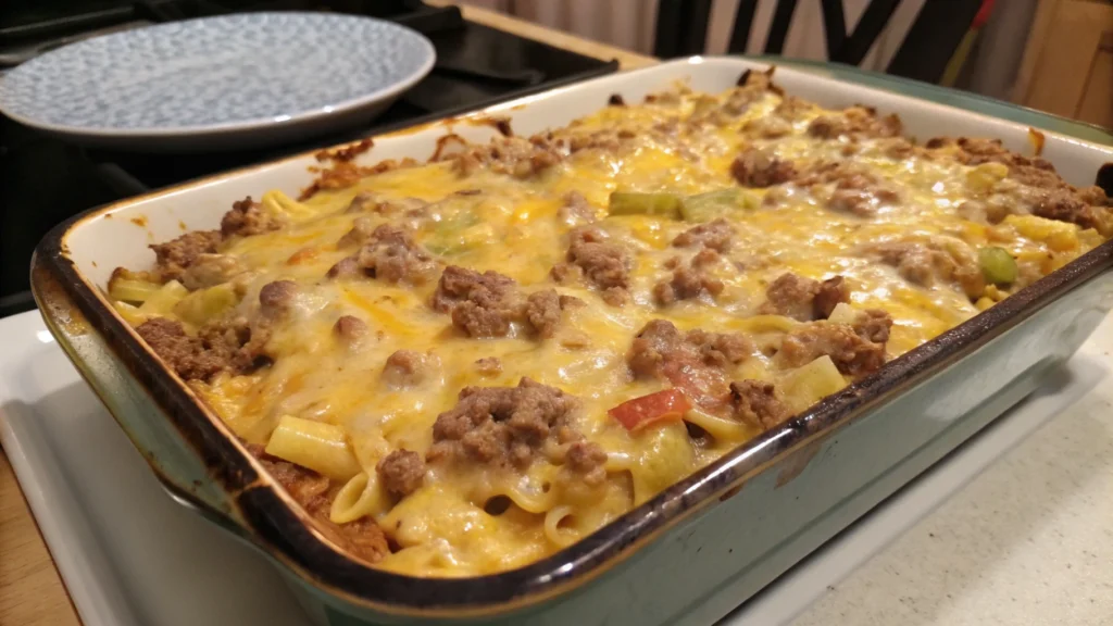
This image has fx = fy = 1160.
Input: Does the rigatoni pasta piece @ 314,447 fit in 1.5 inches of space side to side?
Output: yes
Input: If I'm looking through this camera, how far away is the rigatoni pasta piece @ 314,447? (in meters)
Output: Maybe 0.386 meters.
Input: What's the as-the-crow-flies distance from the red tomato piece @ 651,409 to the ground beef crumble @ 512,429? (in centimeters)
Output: Best guess: 4.7 centimeters.
